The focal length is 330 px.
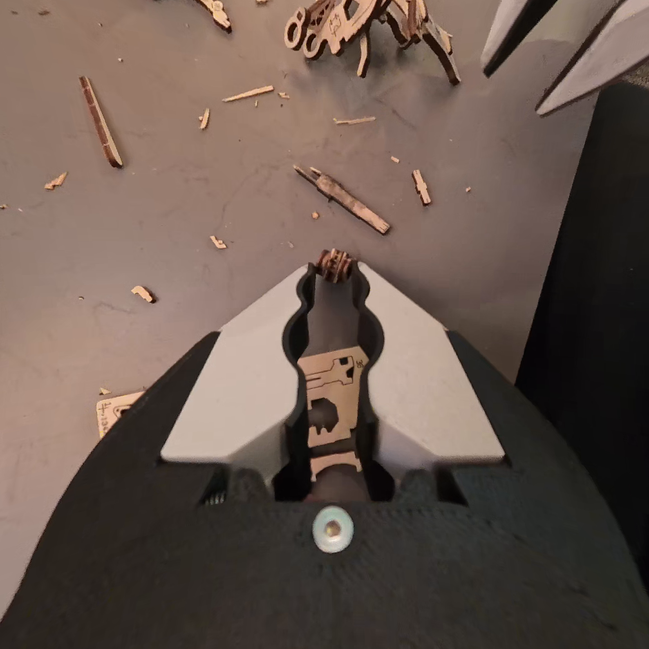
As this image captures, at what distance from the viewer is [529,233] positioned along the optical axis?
0.541 feet

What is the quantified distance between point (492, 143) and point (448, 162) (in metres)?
0.027

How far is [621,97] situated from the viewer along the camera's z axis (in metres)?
0.174

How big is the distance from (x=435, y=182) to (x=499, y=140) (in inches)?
1.72

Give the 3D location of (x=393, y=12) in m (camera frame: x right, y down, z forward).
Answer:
(0.039, -0.174, 0.170)

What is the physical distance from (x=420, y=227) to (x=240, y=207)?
0.092 metres

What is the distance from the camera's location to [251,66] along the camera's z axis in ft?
0.551

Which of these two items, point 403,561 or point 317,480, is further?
point 317,480

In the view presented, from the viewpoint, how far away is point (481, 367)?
8.2 cm

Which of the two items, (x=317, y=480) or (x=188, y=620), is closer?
(x=188, y=620)

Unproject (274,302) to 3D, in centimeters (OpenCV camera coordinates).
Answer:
(-1.6, -0.8, 10.7)

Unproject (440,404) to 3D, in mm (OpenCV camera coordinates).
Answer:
(26, 17, 74)

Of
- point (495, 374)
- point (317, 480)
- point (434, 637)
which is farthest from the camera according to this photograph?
point (317, 480)

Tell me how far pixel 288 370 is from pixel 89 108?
0.187 m

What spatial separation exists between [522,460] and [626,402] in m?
0.149

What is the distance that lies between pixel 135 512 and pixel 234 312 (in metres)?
0.112

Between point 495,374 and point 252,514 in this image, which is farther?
point 495,374

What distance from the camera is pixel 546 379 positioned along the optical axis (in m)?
0.163

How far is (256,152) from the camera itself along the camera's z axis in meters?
0.166

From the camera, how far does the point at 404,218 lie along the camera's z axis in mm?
165

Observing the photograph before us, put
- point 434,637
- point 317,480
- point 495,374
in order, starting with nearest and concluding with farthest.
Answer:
1. point 434,637
2. point 495,374
3. point 317,480

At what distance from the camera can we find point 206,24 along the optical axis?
0.169m

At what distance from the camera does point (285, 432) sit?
71 millimetres
